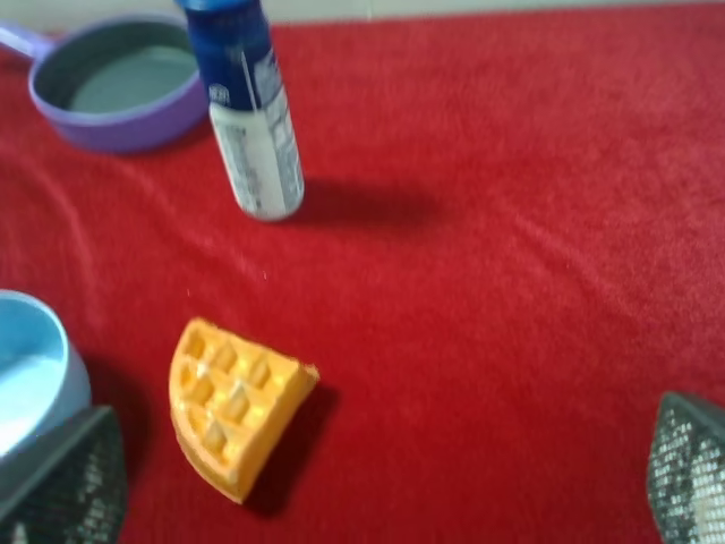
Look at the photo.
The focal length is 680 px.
The side of the gripper that the bowl seen at (43, 376) is on is the left.
The vertical component of the blue-capped bottle seen at (230, 36)'s offset from the gripper axis, in the wrist image, is 0.051m up.
In the pointing direction, the distance still to close between the jaws and the bowl seen at (43, 376) is 0.266m.
The approach-axis offset between the TCP and the blue-capped bottle seen at (230, 36) is 0.296m.
Seen from the wrist camera, the blue-capped bottle seen at (230, 36) is offset from the fingertips by 0.074m left.
